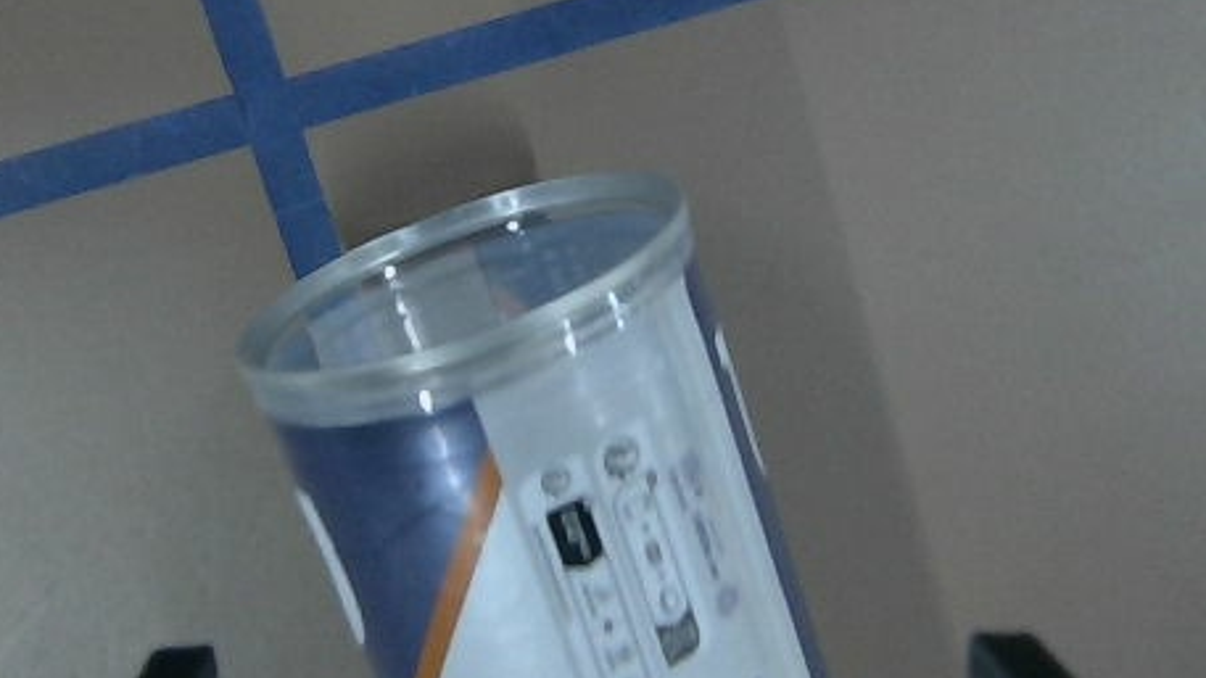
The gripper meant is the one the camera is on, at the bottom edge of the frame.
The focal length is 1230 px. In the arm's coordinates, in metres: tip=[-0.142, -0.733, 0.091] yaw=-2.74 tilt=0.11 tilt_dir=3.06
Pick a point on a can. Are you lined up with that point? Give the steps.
Can: at (497, 391)
Going straight down, the gripper lands at: (566, 611)
Error right in the image ≈ -0.010 m
Error up in the image ≈ 0.033 m
Image right, in the arm's axes = (cos(yaw), sin(yaw)) = (cos(-2.74), sin(-2.74)) = (-0.920, -0.391)
Image up, in the arm's axes = (-sin(yaw), cos(yaw)) = (0.391, -0.920)
Move = error right × image right + error up × image up = -0.010 × (-0.920, -0.391) + 0.033 × (0.391, -0.920) = (0.022, -0.026) m
Goal = tip + move = (-0.142, -0.733) + (0.022, -0.026) = (-0.120, -0.759) m
Distance to move = √(0.022² + (-0.026)²) = 0.034 m
Lined up (within 0.02 m)? 0.034 ≥ 0.02, so no
